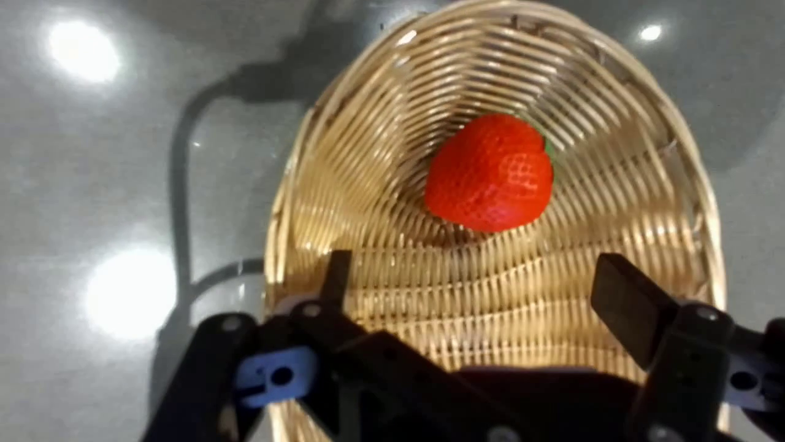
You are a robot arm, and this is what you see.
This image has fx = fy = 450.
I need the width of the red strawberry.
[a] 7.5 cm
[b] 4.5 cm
[b] 4.5 cm
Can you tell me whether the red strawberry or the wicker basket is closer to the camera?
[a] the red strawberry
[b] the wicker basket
[a] the red strawberry
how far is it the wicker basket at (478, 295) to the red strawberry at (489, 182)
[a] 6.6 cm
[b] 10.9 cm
[a] 6.6 cm
